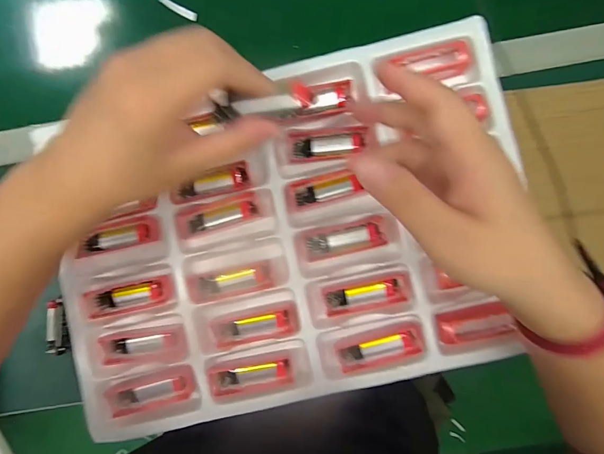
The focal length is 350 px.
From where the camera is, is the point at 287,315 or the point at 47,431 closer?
the point at 287,315

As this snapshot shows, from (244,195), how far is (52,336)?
11.26 inches

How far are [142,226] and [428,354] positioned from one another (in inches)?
11.84

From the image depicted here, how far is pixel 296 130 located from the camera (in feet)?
1.136

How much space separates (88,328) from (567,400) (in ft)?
1.447

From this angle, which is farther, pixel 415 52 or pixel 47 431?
pixel 47 431

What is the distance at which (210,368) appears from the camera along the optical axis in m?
0.340

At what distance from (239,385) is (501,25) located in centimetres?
75.2

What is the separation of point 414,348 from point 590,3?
607 millimetres

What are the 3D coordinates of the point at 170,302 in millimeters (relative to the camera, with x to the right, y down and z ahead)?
(-129, 74, 346)

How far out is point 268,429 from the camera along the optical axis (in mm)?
362

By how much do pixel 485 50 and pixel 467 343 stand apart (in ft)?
0.908

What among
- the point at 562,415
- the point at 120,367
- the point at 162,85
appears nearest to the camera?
the point at 162,85

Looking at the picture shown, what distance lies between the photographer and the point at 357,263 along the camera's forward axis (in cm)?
34.0

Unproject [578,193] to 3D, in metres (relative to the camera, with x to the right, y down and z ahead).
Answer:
(0.387, -0.046, 0.495)

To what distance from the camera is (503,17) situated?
0.656 meters

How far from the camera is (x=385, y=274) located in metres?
0.337

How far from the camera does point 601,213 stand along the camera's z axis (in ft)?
1.528

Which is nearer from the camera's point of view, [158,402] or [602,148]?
[158,402]

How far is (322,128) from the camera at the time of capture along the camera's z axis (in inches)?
13.67

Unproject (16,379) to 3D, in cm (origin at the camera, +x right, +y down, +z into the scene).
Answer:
(-35.5, 18.9, 44.0)

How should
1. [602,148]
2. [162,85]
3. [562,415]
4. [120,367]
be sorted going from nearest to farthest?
1. [162,85]
2. [562,415]
3. [120,367]
4. [602,148]

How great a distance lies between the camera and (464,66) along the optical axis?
34.0 centimetres
